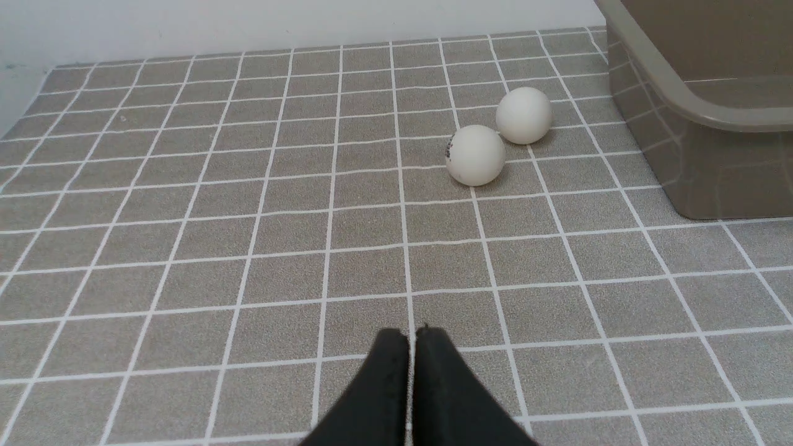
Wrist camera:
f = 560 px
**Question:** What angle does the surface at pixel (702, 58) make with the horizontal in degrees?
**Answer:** 77°

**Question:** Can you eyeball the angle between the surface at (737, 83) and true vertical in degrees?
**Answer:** 88°

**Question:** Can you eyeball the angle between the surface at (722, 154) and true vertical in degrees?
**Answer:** 14°

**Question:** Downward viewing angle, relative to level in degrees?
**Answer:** 42°

